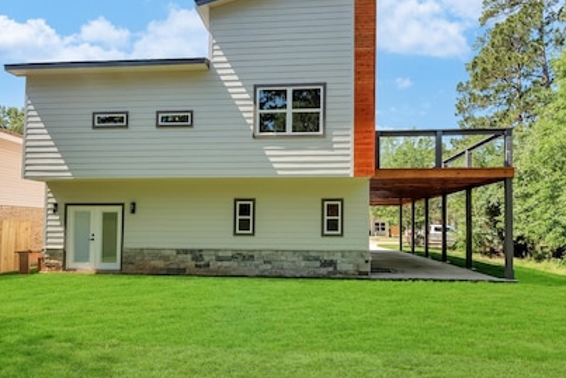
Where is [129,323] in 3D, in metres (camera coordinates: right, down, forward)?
(-2.09, 1.84, 6.36)

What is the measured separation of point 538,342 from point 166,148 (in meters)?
8.86

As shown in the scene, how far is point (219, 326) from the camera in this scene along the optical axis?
20.6ft

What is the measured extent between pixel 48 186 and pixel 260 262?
634cm

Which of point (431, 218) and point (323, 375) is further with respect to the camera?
point (431, 218)

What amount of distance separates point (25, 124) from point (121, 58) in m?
3.13

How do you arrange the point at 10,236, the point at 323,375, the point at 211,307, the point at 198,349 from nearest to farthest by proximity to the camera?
the point at 323,375 → the point at 198,349 → the point at 211,307 → the point at 10,236

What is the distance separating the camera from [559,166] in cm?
1519

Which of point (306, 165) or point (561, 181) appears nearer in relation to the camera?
point (306, 165)

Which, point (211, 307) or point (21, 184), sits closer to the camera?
point (211, 307)

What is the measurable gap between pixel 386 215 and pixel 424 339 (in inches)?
1192

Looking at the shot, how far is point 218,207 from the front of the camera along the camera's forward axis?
12348 mm

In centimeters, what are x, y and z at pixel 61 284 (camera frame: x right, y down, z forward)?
(-492, 211, 1026)

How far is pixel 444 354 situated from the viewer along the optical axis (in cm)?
513

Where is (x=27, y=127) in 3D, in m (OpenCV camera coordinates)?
(-6.77, -1.64, 12.17)

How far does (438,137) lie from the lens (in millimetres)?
11518

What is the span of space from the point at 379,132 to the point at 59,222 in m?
9.02

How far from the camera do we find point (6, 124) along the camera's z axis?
43.7 m

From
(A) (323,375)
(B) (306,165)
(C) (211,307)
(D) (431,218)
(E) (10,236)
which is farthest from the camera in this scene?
(D) (431,218)

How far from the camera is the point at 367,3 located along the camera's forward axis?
1131cm

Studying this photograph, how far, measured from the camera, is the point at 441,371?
4.56 m

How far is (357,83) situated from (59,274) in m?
9.08

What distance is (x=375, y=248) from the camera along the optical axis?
27344mm
